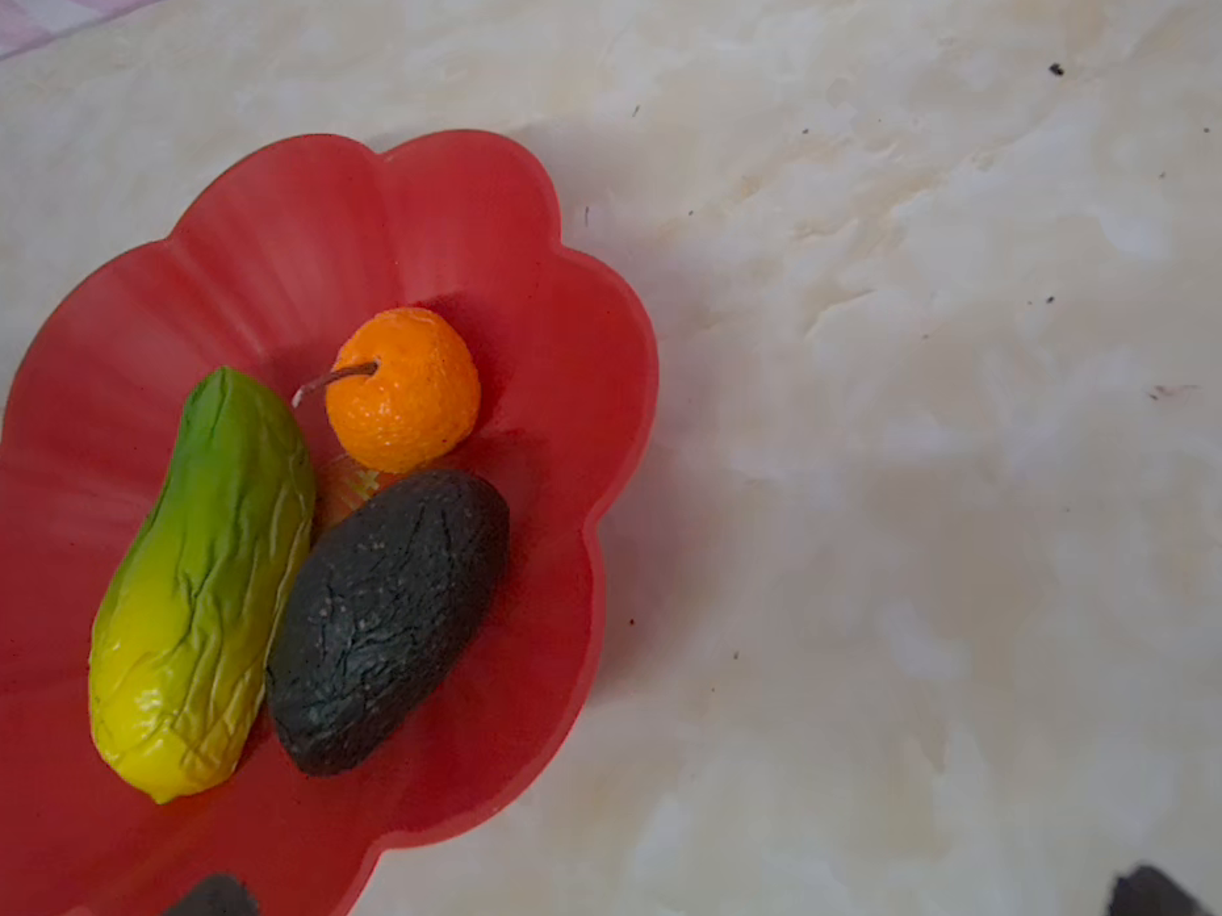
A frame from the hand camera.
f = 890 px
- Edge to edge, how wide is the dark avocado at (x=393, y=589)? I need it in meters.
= 0.048
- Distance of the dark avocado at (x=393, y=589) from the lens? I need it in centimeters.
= 24.4
